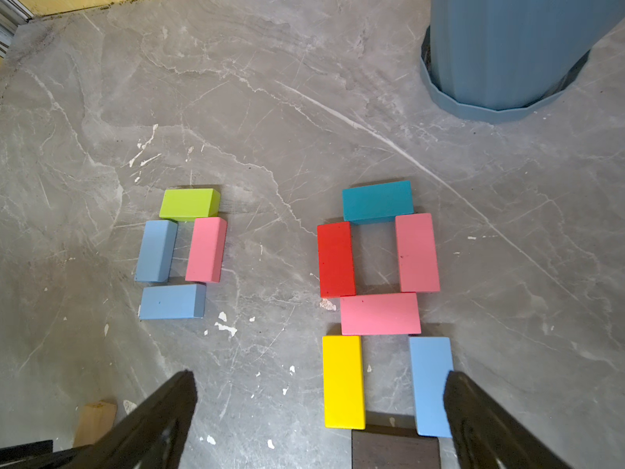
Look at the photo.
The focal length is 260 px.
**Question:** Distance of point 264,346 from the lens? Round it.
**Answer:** Maybe 9 inches.

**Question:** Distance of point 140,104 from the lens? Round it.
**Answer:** Maybe 14 inches.

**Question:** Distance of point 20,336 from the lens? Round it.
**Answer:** Maybe 12 inches.

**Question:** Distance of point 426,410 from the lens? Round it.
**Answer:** Maybe 7 inches.

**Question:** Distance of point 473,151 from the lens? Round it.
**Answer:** Maybe 9 inches.

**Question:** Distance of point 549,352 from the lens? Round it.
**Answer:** Maybe 7 inches.

